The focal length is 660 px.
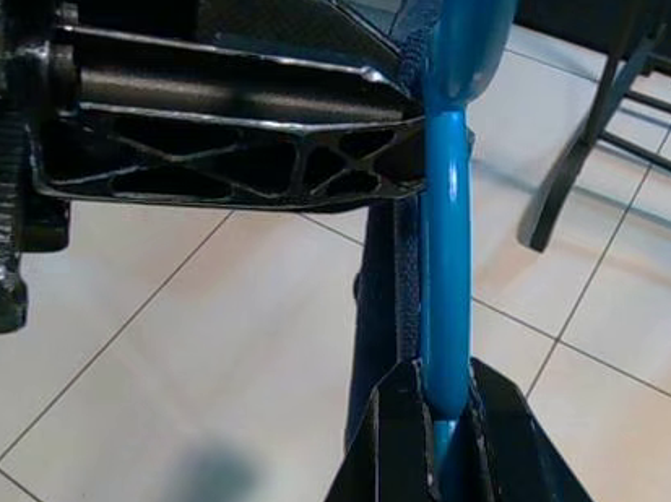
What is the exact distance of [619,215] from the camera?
951 millimetres

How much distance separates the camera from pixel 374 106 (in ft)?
0.327

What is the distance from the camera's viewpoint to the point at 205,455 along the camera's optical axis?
0.838 m

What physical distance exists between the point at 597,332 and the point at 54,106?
869 millimetres

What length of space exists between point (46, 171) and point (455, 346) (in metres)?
0.060

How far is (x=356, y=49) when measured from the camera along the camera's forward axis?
0.113 meters

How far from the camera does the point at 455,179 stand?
89mm

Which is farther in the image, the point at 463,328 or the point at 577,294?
the point at 577,294

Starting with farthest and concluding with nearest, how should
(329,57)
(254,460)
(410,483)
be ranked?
(254,460) > (329,57) > (410,483)

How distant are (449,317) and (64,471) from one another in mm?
882

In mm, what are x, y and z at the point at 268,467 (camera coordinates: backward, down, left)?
(-821, 272, 83)

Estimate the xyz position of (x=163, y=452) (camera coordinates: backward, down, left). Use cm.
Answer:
(-84.5, 25.9, 22.0)

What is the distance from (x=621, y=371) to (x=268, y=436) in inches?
18.35

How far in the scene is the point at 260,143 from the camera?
0.306 feet

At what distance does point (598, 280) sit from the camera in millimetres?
895

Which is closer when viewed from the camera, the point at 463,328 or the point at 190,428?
the point at 463,328

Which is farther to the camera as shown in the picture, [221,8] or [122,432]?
[122,432]

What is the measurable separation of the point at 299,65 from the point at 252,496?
31.13 inches

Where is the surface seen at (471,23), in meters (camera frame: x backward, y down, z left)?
(-0.071, -0.025, -0.015)

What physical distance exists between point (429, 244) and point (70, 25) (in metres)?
0.056

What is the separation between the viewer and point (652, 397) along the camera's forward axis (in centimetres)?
79.5

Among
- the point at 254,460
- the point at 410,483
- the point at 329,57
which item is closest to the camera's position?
the point at 410,483

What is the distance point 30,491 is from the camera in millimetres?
831
